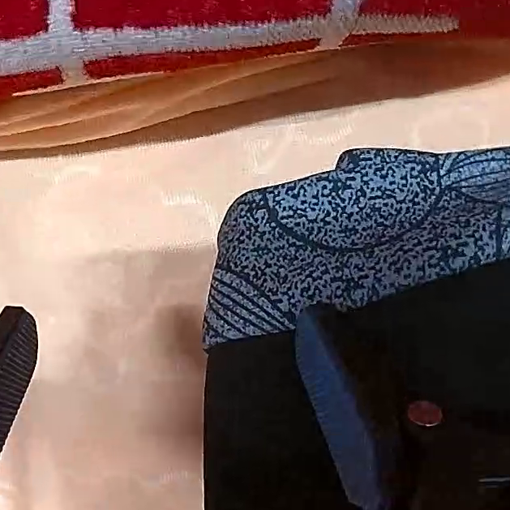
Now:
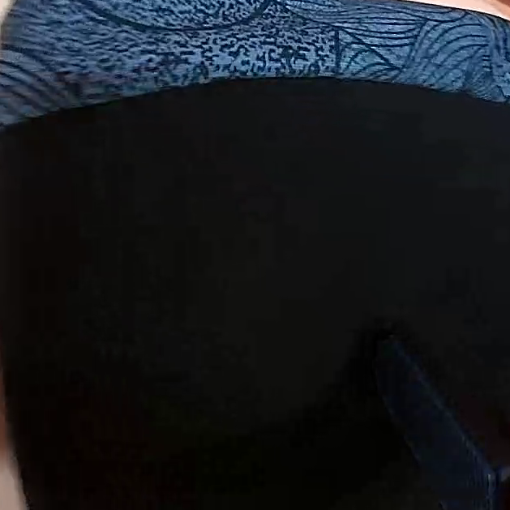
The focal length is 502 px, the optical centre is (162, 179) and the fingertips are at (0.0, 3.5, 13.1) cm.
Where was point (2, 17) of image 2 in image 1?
[219, 235]
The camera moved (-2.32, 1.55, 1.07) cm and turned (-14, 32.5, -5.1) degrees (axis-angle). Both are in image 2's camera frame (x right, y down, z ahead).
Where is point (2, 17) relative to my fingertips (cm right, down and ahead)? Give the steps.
Same point in image 1: (219, 235)
Lens distortion: too large to triangulate
Depth by eye ≈ 14.7 cm
Right of the camera ≈ -5.0 cm
Down from the camera ≈ -5.1 cm
From the fingertips = (right, down, depth) - fingertips = (-5.0, -5.1, 14.7) - (0.0, 3.5, 13.1) = (-5.0, -8.6, 1.6) cm
Would closing now pinch that exact spot? no
